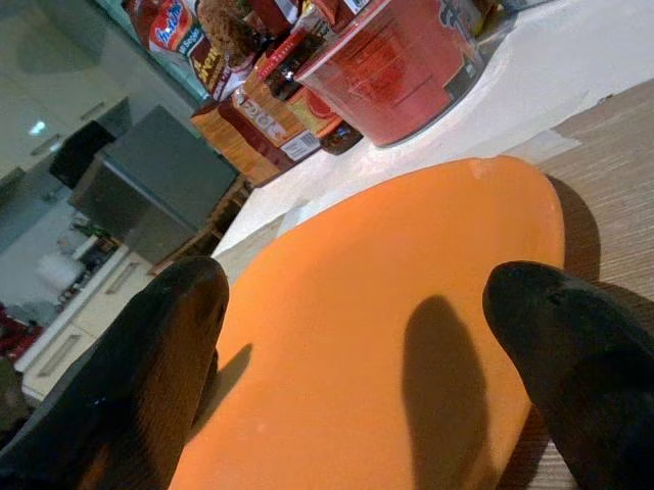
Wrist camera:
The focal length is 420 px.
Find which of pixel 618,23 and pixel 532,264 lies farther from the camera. pixel 618,23
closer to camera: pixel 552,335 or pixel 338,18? pixel 552,335
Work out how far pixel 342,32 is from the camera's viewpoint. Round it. 10 inches
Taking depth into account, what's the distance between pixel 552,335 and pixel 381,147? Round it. 11 inches
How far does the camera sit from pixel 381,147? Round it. 13 inches
